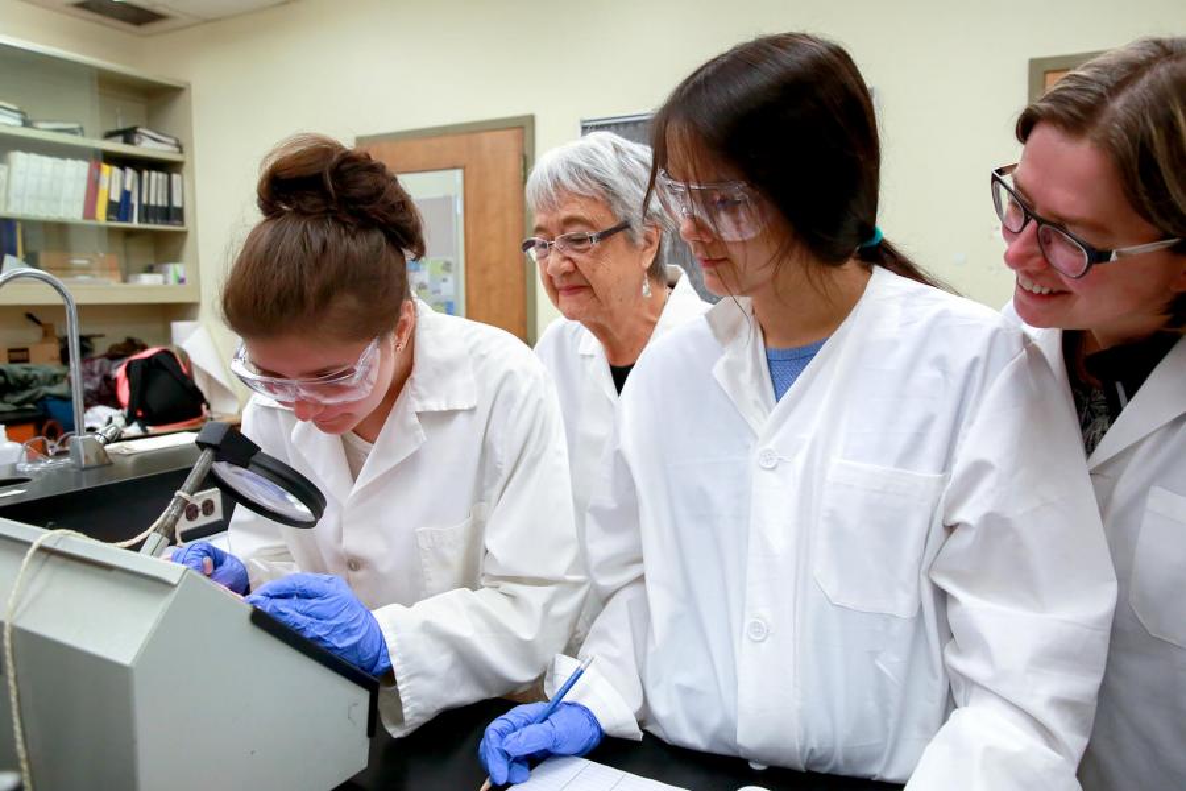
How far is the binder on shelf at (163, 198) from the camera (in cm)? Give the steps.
Opposite edges: (163, 172), (163, 224)
Actual span ≈ 31.9 cm
Span in the image = 224 - 172 = 52 px
Focal length ≈ 760 px
Distance = focal length · actual span / span in the image = 760 · 31.9 / 52 = 466.2 cm
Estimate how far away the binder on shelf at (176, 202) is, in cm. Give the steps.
Opposite edges: (176, 172), (176, 225)
Actual span ≈ 33.3 cm
Span in the image = 225 - 172 = 53 px
Distance = focal length · actual span / span in the image = 760 · 33.3 / 53 = 477.5 cm
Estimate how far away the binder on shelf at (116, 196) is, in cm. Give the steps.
Opposite edges: (117, 166), (113, 221)
Actual span ≈ 31.4 cm
Span in the image = √((117 - 113)² + (221 - 166)²) = 55 px
Distance = focal length · actual span / span in the image = 760 · 31.4 / 55 = 433.9 cm
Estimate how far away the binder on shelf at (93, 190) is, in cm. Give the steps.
Opposite edges: (95, 160), (89, 220)
Actual span ≈ 32.7 cm
Span in the image = √((95 - 89)² + (220 - 160)²) = 60 px
Distance = focal length · actual span / span in the image = 760 · 32.7 / 60 = 414.2 cm
